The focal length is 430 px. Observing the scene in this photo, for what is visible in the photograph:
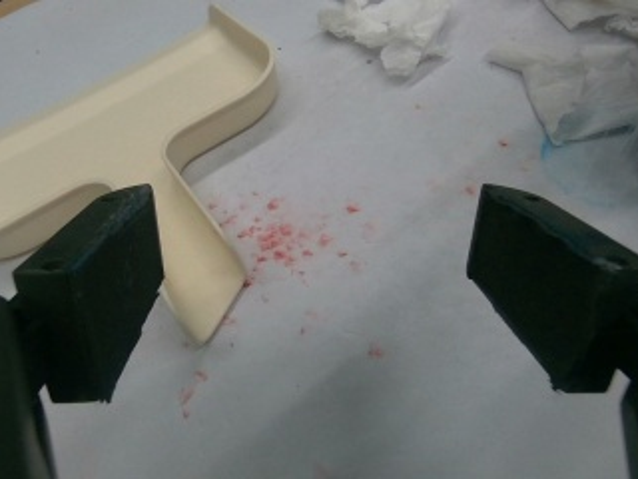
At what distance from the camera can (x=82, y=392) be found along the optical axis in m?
0.075

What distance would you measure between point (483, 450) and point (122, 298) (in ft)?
0.334

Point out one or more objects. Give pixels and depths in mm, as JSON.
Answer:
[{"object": "dustpan", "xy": [98, 164], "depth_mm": 205}]

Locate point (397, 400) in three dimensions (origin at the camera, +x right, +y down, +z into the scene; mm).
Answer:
(23, 48, 130)

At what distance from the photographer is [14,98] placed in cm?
25.1

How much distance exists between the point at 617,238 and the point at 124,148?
21.1 cm

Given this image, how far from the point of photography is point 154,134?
0.213m

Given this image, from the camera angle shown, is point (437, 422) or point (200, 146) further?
point (200, 146)

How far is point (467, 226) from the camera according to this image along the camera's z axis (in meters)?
0.162

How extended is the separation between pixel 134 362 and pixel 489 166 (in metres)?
0.153

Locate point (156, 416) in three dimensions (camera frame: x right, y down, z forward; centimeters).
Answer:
(-5.2, 5.6, 13.4)

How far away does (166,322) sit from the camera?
0.500 feet

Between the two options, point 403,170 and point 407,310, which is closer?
point 407,310

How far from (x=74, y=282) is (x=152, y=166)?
0.143m

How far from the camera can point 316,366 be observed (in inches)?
5.43

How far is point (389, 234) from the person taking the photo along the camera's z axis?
0.536 ft

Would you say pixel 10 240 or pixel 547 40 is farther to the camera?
pixel 547 40

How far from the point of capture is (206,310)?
15.3 centimetres
